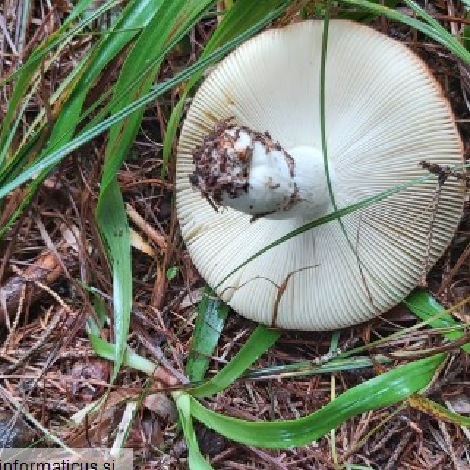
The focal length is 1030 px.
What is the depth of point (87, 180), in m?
0.39
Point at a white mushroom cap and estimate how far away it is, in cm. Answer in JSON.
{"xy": [357, 164], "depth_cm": 34.3}
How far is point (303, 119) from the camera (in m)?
0.35
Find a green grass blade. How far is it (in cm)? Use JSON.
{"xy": [328, 413], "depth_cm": 32.9}
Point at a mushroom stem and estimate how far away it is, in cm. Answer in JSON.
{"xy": [259, 174], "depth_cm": 31.6}
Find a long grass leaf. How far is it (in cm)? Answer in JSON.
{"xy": [205, 334], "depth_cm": 37.1}
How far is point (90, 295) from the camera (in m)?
0.39
